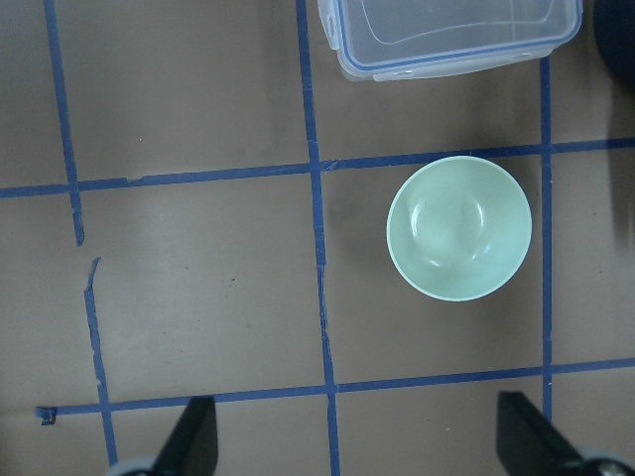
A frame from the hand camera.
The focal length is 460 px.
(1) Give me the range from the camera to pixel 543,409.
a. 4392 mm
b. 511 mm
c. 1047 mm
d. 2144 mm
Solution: b.
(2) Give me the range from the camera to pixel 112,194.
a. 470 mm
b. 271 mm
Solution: a.
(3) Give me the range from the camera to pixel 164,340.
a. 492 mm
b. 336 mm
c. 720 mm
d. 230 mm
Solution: a.
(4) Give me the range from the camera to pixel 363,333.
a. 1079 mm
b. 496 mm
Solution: b.
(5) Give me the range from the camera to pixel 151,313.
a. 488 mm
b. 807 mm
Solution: a.
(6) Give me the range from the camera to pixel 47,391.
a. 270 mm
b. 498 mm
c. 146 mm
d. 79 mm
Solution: b.
